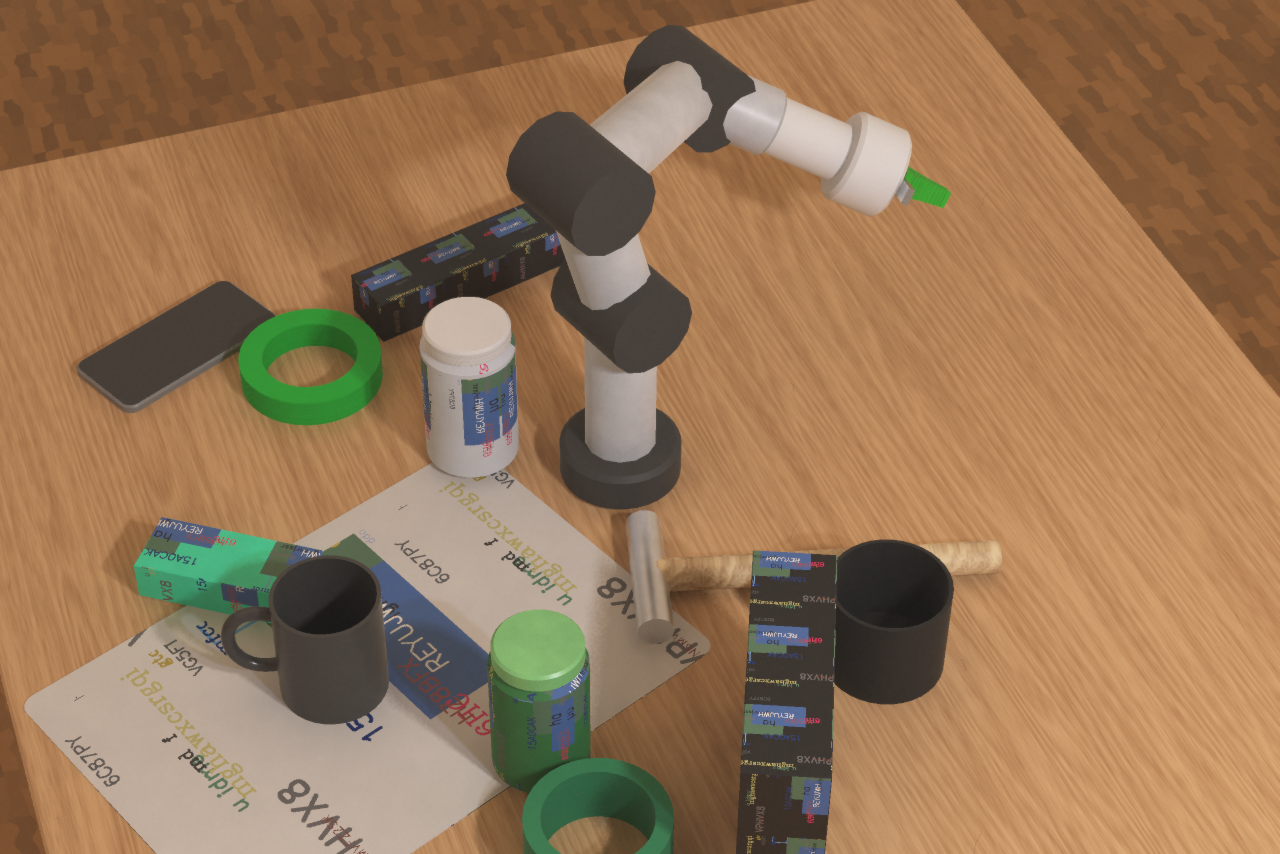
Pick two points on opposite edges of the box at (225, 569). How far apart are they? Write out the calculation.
Actual size ≈ 5.9 cm
Edge pixels: (217, 611), (234, 532)
Size in pixels = √((234 − 217)² + (611 − 532)²) = 81 px
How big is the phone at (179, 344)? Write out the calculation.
Actual size ≈ 15.5 cm
Edge pixels: (99, 392), (255, 301)
Size in pixels = √((255 − 99)² + (392 − 301)²) = 181 px
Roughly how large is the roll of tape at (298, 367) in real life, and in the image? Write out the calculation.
Actual size ≈ 11.1 cm
Edge pixels: (240, 372), (381, 361)
Size in pixels = √((381 − 240)² + (372 − 361)²) = 141 px
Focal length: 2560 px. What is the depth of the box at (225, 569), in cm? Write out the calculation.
Distance = focal length × actual size ÷ size in pixels = 2560 × 5.9 ÷ 81 = 186.5 cm
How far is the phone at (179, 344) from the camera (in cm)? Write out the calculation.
Distance = focal length × actual size ÷ size in pixels = 2560 × 15.5 ÷ 181 = 219.2 cm
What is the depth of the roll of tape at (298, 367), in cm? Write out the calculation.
Distance = focal length × actual size ÷ size in pixels = 2560 × 11.1 ÷ 141 = 201.5 cm
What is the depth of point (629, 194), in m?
1.742
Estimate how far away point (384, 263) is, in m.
2.102
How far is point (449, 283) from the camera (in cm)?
209.5
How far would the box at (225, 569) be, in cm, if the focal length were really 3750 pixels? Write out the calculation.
Distance = focal length × actual size ÷ size in pixels = 3750 × 5.9 ÷ 81 = 273.1 cm
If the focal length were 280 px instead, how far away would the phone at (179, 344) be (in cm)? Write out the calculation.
Distance = focal length × actual size ÷ size in pixels = 280 × 15.5 ÷ 181 = 24.0 cm
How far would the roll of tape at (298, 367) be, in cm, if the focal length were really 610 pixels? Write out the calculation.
Distance = focal length × actual size ÷ size in pixels = 610 × 11.1 ÷ 141 = 48.0 cm
